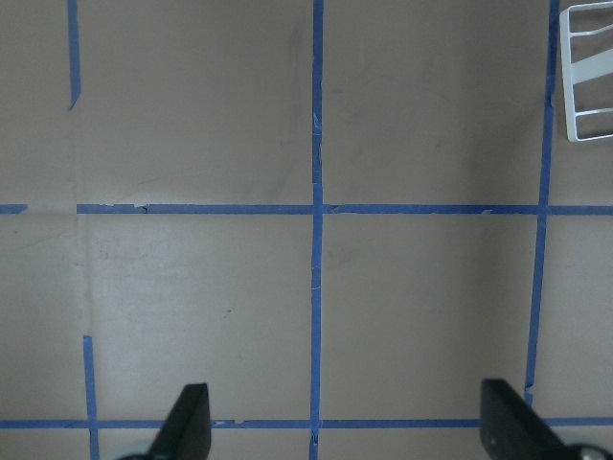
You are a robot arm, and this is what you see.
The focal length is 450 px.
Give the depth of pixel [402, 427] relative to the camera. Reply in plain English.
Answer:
19.6in, roughly.
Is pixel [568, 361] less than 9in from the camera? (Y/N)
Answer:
N
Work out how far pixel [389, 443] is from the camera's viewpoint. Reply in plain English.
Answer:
19.7in, roughly.
